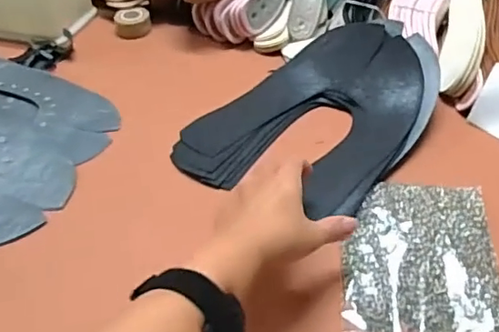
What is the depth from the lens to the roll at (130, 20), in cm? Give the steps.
Edges: (113, 22), (151, 22)
True size across the line of sight ≈ 5.4 cm
Size in the image = 151 - 113 = 38 px
Focal length ≈ 550 px
Depth = focal length × true size / size in the image = 550 × 5.4 / 38 = 78.2 cm
